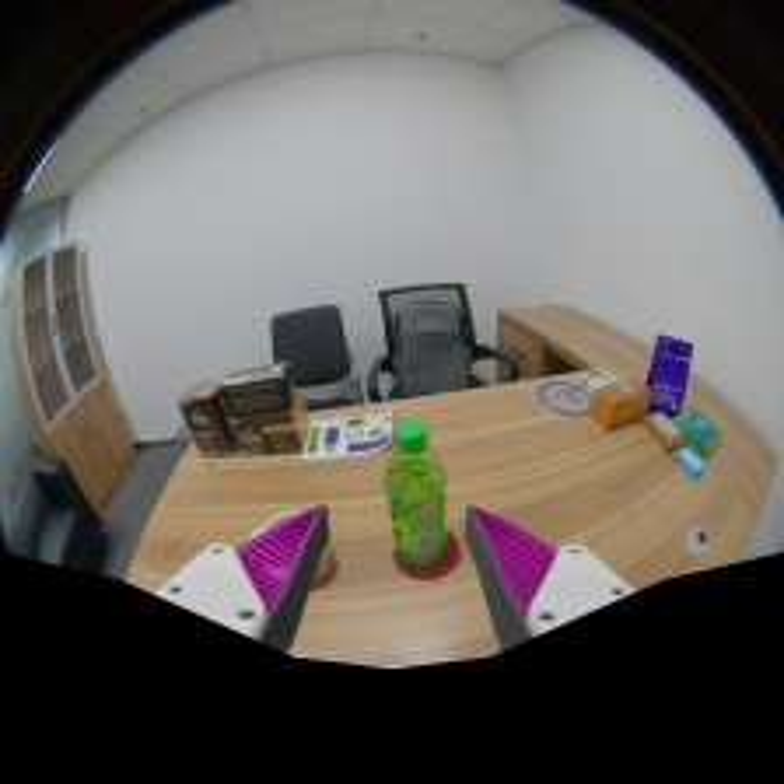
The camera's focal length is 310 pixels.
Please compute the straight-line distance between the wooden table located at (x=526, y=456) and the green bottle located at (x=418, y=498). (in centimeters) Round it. 31 centimetres
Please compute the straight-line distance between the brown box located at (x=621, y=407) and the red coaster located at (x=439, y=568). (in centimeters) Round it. 47 centimetres
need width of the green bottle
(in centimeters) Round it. 5 centimetres
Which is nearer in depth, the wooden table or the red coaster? the red coaster
